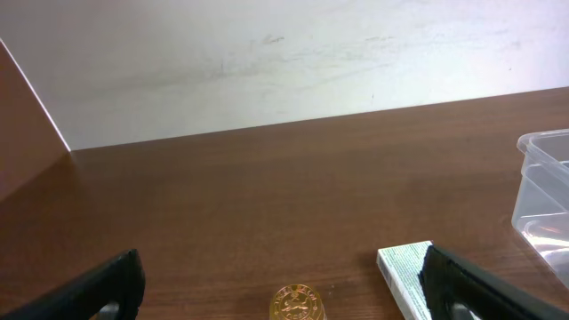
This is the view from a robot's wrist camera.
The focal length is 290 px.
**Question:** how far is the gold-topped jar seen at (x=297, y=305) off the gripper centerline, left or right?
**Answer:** 0.9 centimetres to the right

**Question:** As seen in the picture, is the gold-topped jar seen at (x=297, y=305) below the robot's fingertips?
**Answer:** Yes

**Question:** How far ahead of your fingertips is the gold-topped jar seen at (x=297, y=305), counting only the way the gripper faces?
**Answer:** Roughly 6.8 centimetres

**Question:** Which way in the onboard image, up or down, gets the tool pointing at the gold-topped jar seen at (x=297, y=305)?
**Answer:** Down

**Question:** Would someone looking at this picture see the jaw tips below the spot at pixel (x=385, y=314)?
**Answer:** No

